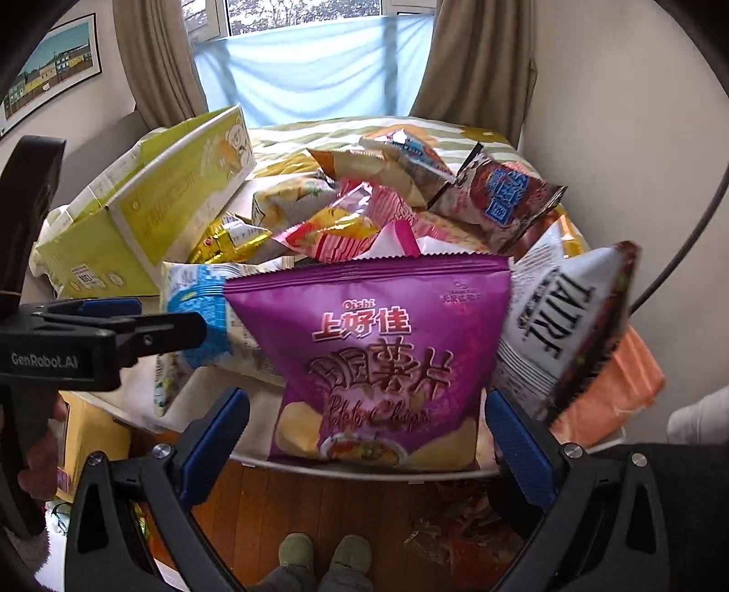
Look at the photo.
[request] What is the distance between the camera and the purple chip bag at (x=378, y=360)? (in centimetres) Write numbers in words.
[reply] Twelve centimetres.
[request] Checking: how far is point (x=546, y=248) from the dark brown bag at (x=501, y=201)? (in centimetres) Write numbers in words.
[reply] Thirteen centimetres.
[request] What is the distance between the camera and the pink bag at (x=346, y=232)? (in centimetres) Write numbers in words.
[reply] Twenty-one centimetres.
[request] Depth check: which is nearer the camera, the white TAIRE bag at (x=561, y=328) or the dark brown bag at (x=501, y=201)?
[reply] The white TAIRE bag.
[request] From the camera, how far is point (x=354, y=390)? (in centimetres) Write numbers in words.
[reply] Twelve centimetres.
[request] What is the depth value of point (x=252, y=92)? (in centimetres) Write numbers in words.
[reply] One hundred fourteen centimetres.
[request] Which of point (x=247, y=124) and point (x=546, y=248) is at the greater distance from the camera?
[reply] Point (x=247, y=124).
